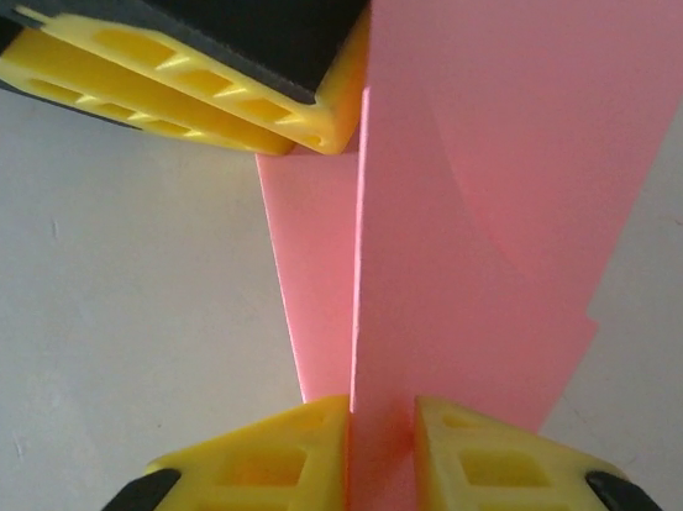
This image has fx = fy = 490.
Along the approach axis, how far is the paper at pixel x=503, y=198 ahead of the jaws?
~1.7 in

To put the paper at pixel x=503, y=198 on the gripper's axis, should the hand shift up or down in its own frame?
up

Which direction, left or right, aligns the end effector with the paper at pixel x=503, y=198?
right

